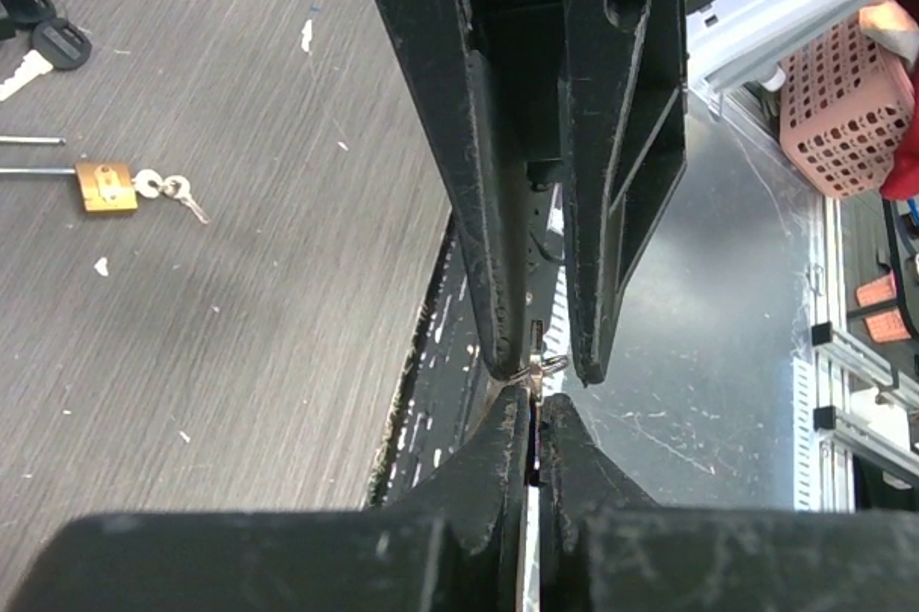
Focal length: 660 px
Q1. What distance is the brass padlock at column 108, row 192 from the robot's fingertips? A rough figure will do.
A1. Approximately 13 in.

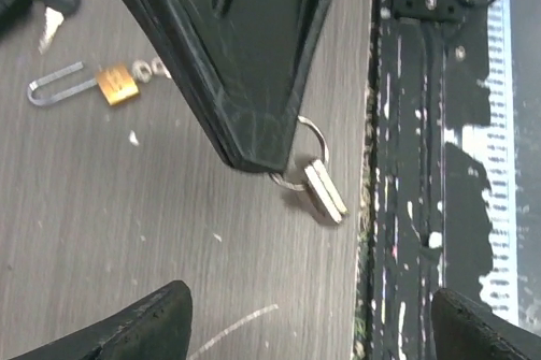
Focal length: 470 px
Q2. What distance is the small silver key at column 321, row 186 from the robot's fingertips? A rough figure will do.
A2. Approximately 10 in.

